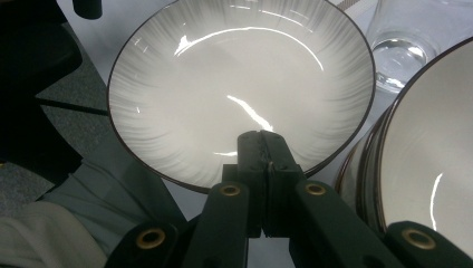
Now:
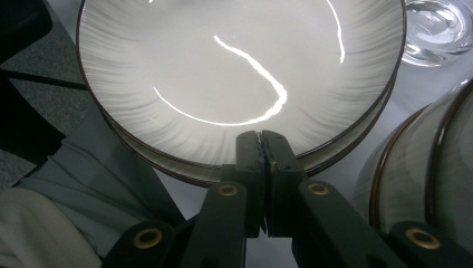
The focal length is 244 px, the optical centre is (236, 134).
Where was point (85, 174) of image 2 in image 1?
[101, 190]
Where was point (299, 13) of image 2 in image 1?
[288, 51]
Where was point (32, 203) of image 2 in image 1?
[55, 214]
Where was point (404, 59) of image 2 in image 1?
[380, 88]
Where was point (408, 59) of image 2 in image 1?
[383, 88]
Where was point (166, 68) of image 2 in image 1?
[176, 97]
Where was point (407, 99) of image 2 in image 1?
hidden
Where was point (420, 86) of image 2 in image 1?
hidden
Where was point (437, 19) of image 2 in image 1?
[407, 54]
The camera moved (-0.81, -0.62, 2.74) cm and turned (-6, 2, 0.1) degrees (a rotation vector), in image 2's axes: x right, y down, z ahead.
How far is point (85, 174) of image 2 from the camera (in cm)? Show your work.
In image 1: (101, 190)
Lens distortion: small
Corrected for the turn = (101, 190) rotated by (6, -2, -0.1) degrees = (92, 165)
Disparity in y = 165 - 174 = -9 px, too small to triangulate
Depth ≈ 23.7 cm
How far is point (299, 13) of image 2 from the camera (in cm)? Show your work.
In image 1: (288, 51)
Lens distortion: small
Corrected for the turn = (288, 51) rotated by (6, -2, -0.1) degrees = (281, 22)
Disparity in x = 281 - 299 = -18 px
Pixels from centre = 281 - 236 = 45 px
Depth = (focal length × move right - pixels from centre × move ahead) / disparity = (244 × (-0.81) - 45 × 2.74) / (-18) = (-197.64 - 123.3) / (-18) = -320.94 / (-18) = 17.8 cm
